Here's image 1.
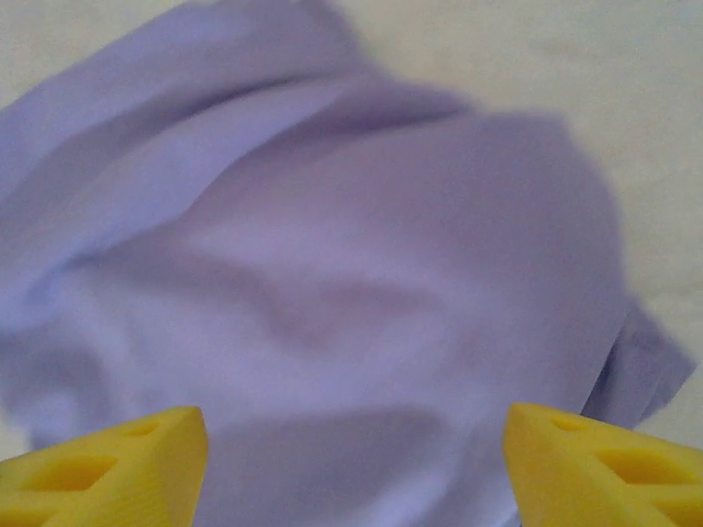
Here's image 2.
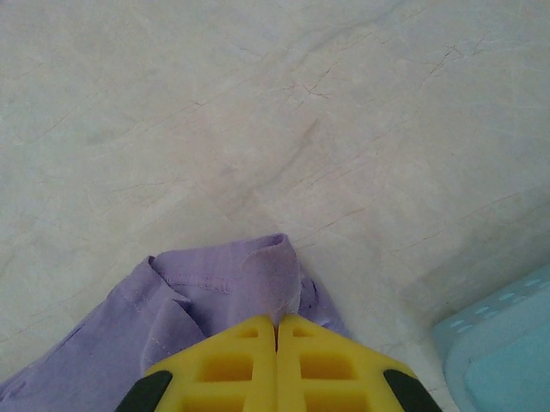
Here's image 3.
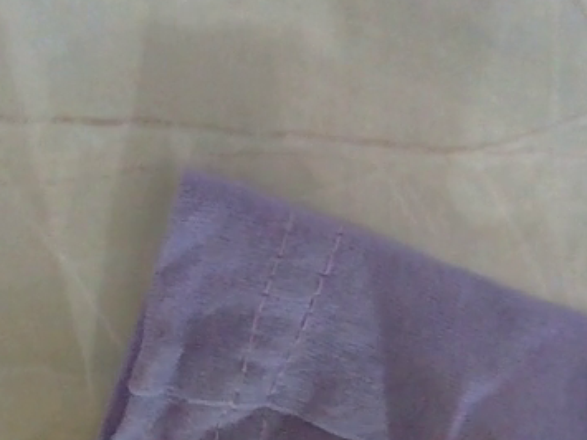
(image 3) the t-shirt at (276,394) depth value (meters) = 0.09
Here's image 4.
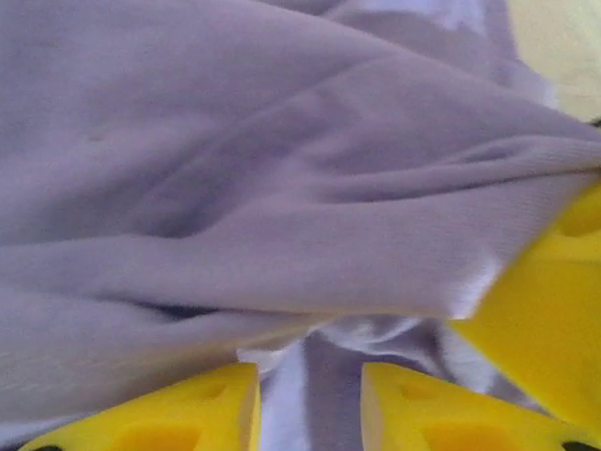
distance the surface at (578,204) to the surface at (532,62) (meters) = 0.27
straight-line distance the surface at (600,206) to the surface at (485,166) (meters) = 0.02
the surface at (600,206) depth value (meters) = 0.08
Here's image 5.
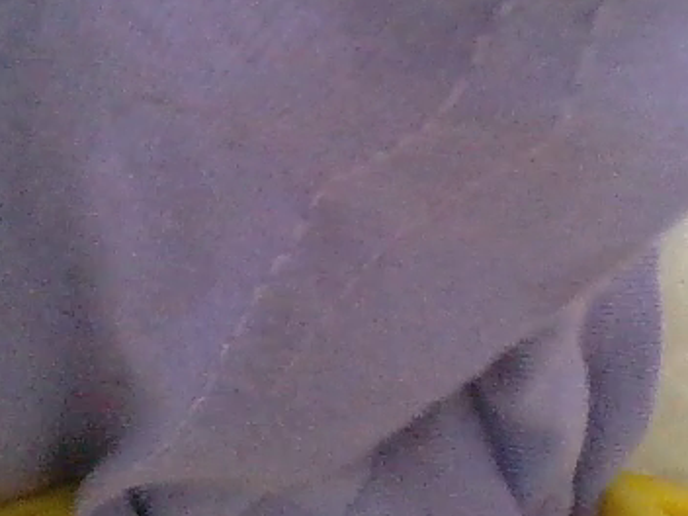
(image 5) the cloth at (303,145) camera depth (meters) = 0.06
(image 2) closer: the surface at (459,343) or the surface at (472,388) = surface at (459,343)
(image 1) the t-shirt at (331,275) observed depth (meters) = 0.25
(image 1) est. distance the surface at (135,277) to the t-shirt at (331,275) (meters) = 0.13
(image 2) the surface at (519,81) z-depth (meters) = 0.21
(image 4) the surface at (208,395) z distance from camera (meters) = 0.08
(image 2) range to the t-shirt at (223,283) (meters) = 0.23
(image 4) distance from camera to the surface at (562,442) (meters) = 0.06
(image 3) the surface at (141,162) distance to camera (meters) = 0.08
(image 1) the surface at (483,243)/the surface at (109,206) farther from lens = surface at (109,206)
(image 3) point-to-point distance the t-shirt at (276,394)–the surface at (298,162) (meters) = 0.03
